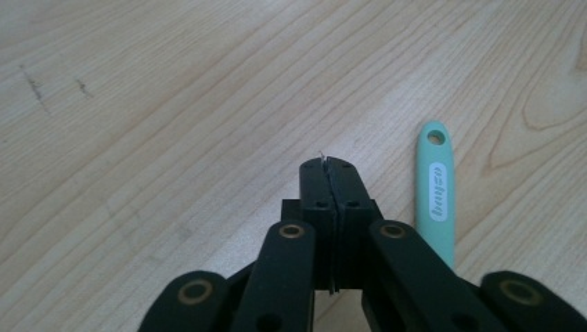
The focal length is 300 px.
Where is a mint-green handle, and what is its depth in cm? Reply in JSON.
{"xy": [435, 172], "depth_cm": 12.6}
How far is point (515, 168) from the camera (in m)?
0.131
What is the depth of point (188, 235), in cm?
13.1
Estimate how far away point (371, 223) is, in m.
0.076
